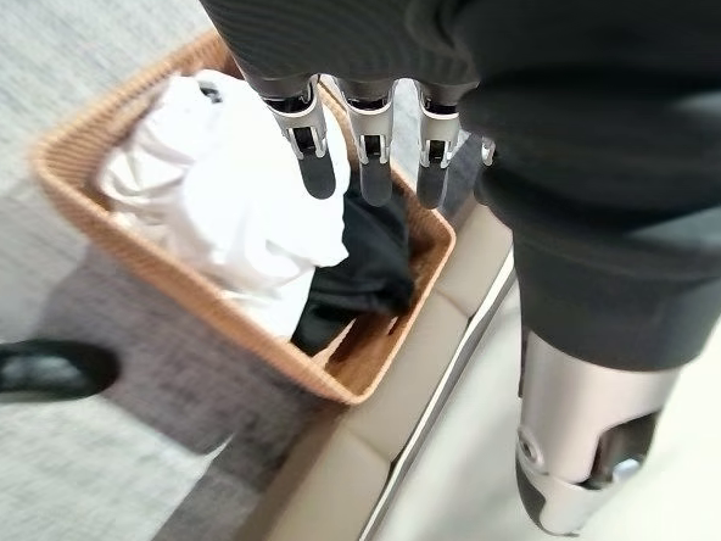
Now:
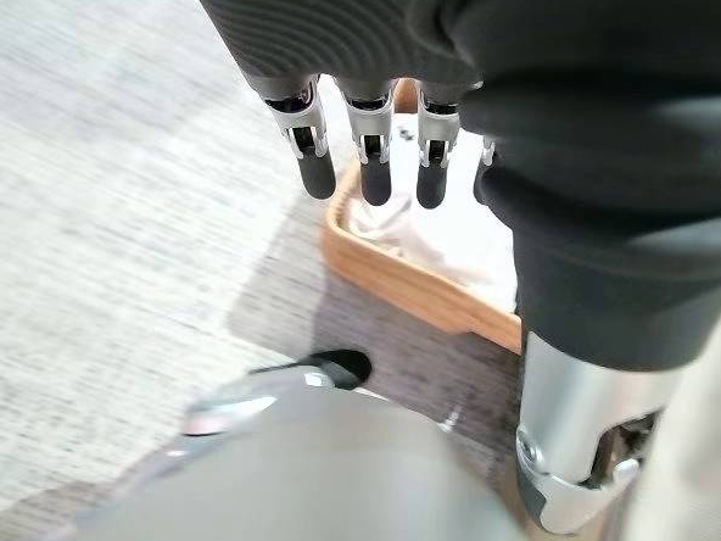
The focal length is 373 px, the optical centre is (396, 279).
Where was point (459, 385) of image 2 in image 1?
[240, 411]
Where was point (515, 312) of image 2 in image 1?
[295, 336]
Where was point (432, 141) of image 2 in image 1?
on the gripper
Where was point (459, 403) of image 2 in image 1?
[233, 433]
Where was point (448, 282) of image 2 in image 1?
[200, 280]
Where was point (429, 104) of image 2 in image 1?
on the gripper
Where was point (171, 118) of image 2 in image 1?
out of view
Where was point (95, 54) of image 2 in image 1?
out of view
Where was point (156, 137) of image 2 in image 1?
out of view
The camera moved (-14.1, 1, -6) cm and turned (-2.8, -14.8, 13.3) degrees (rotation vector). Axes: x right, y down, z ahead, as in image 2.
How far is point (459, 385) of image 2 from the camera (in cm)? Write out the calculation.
Same point in image 1: (240, 411)
Lens distortion: small
With the camera's turn undone = (240, 411) rotated by (2.8, 14.8, -13.3) degrees = (374, 403)
Shift in x = 374 - 459 = -85 px
Pixels from centre = 374 - 396 = -22 px
Depth = (focal length × move right - pixels from centre × move ahead) / shift = (373 × (-14.1) - (-22) × (-6)) / (-85) = (-5259.3 - 132) / (-85) = -5391.3 / (-85) = 63.4 cm
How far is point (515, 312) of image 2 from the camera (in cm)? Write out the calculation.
Same point in image 1: (295, 336)
Lens distortion: small
With the camera's turn undone = (295, 336) rotated by (2.8, 14.8, -13.3) degrees = (406, 326)
Shift in x = 406 - 515 = -109 px
Pixels from centre = 406 - 396 = 10 px
Depth = (focal length × move right - pixels from centre × move ahead) / shift = (373 × (-14.1) - 10 × (-6)) / (-109) = (-5259.3 - (-60)) / (-109) = -5199.3 / (-109) = 47.7 cm
